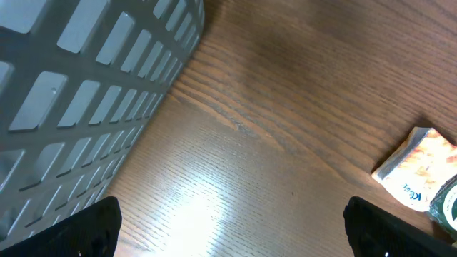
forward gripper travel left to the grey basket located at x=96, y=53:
3.6 cm.
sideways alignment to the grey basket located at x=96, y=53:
5.9 cm to the left.
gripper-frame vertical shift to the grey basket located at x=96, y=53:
5.7 cm up.
